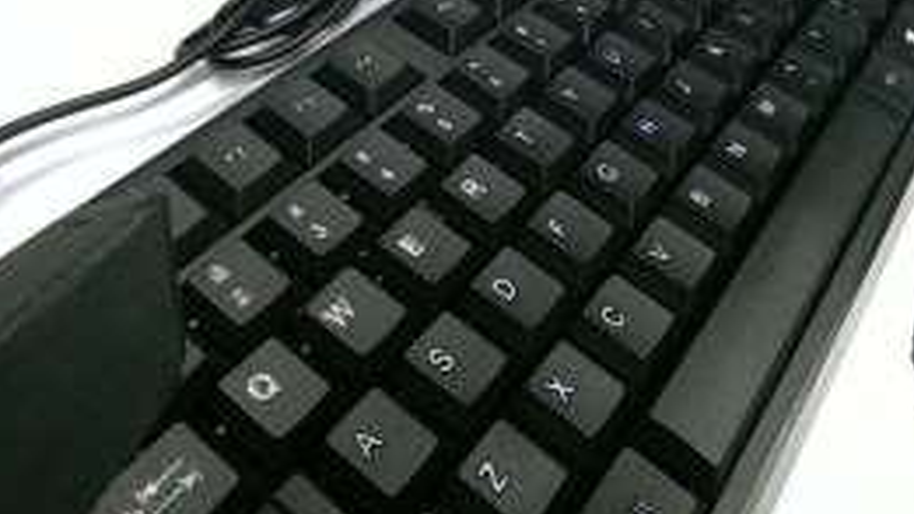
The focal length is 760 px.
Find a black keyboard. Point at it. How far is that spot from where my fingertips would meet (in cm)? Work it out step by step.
Where the fingertips would meet: pixel (544, 218), depth ≈ 11.4 cm
Black keyboard: pixel (527, 218), depth ≈ 16.0 cm
Forward = object depth − fingertip depth = 16.0 − 11.4 = 4.6 cm
Right of the fingertips ≈ 0.0 cm
Down from the fingertips ≈ 0.3 cm
Distance = √(forward² + right² + down²) = √(4.6² + 0.0² + 0.3²) = 4.6 cm
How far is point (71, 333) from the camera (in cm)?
6.7
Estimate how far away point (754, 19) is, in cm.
21.0
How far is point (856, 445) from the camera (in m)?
0.15
